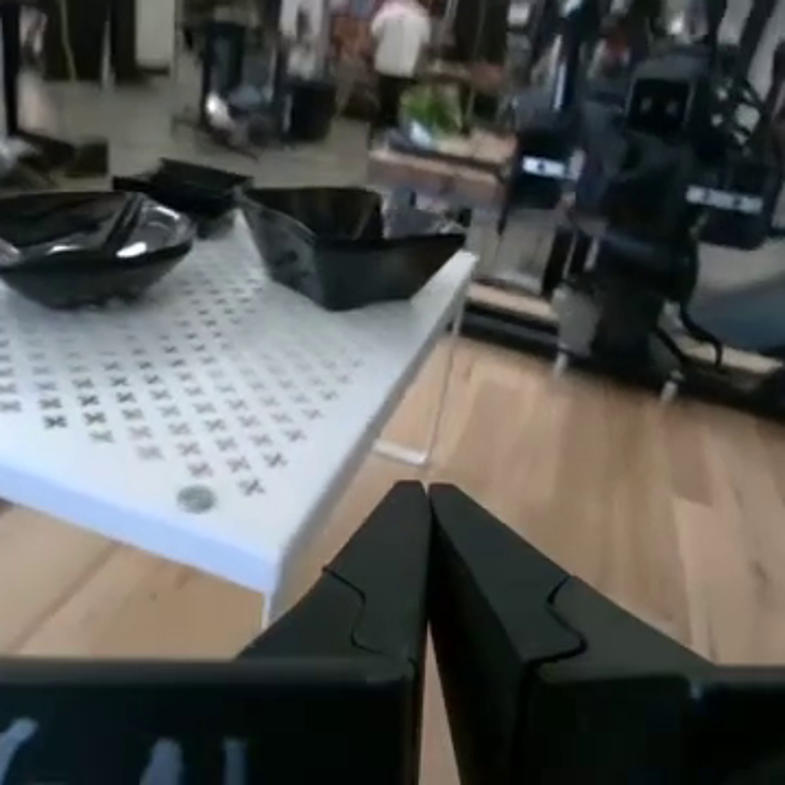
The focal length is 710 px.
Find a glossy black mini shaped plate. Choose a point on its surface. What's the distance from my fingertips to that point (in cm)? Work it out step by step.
Where the fingertips would meet: at (436, 522), depth ≈ 11.0 cm
Glossy black mini shaped plate: at (354, 251), depth ≈ 30.5 cm
Ahead = object depth - fingertip depth = 30.5 - 11.0 = 19.5 cm
Right of the fingertips ≈ -1.7 cm
Down from the fingertips ≈ -8.2 cm
Total distance = sqrt(ahead^2 + right^2 + down^2) = sqrt(19.5^2 + (-1.7)^2 + (-8.2)^2) = 21.2 cm
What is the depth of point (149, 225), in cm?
31.4
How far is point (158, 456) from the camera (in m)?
0.202
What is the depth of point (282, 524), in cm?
18.3
